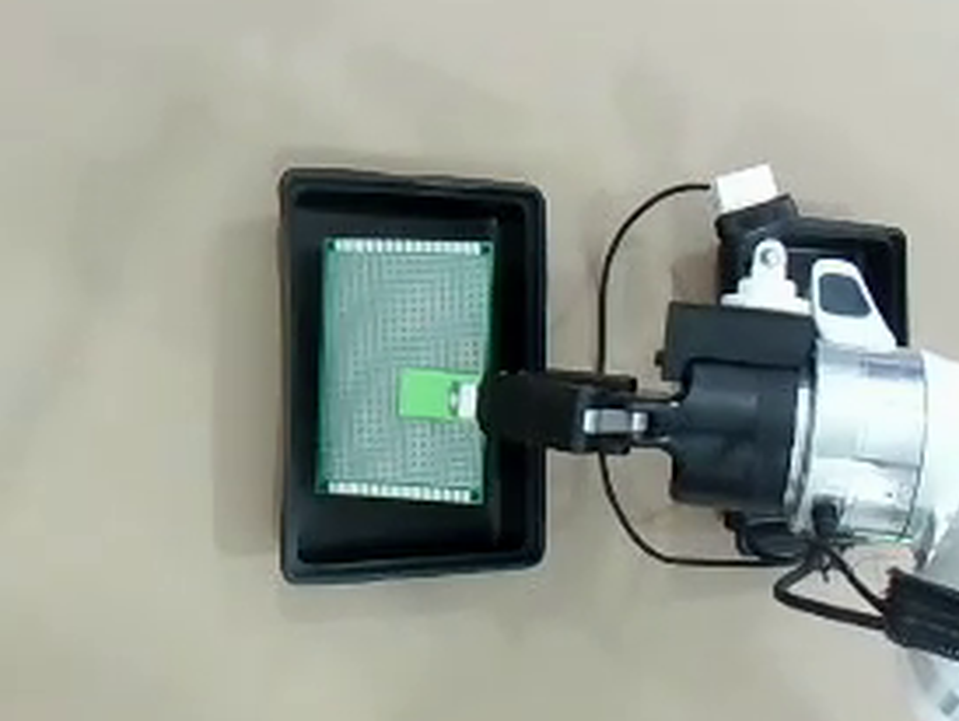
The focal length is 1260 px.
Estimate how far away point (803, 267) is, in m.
0.705
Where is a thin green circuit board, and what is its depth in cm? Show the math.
Position in the image: (400, 299)
Endpoints: (400, 497), (408, 238)
Span in the image = √((408 − 400)² + (497 − 238)²) = 259 px
True span ≈ 12.7 cm
Distance = focal length × true span / span in the image = 1260 × 12.7 / 259 = 61.8 cm
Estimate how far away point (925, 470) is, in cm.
49.5
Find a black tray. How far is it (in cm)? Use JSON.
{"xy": [337, 537], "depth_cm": 61.2}
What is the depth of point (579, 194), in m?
0.641
